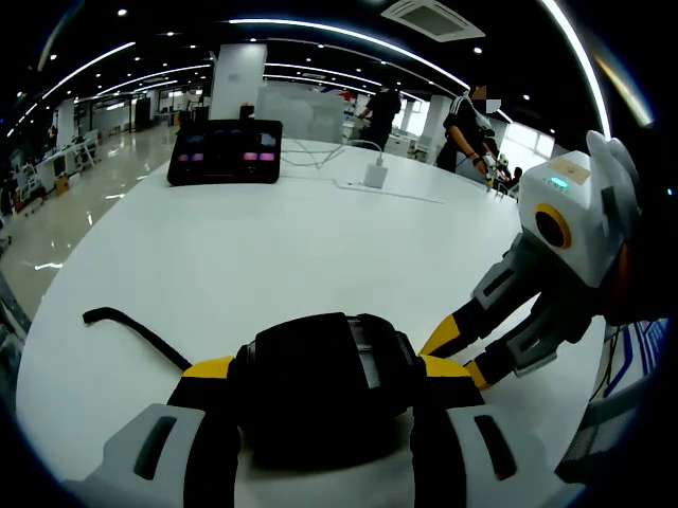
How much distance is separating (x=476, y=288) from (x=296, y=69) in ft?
22.614

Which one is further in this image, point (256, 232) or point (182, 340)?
point (256, 232)

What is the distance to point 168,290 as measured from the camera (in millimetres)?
167

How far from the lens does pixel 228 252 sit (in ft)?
0.747

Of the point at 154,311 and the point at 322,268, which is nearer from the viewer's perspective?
the point at 154,311

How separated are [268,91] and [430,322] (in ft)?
3.736

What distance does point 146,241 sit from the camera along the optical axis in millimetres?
209

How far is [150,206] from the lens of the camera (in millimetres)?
271

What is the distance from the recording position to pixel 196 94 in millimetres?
3297

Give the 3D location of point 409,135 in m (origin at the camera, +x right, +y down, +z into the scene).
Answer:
(2.036, -3.266, 5.110)

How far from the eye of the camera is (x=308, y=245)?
26.8 cm

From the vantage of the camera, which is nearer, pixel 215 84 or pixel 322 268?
pixel 322 268

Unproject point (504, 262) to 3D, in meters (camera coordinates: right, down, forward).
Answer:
(0.126, 0.004, 0.129)

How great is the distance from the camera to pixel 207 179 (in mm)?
362

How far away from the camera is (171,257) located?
0.199m

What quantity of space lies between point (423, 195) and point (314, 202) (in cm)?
33.9

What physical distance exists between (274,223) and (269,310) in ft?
0.481

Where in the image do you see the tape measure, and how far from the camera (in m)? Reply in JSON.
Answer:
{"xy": [318, 407], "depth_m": 0.062}
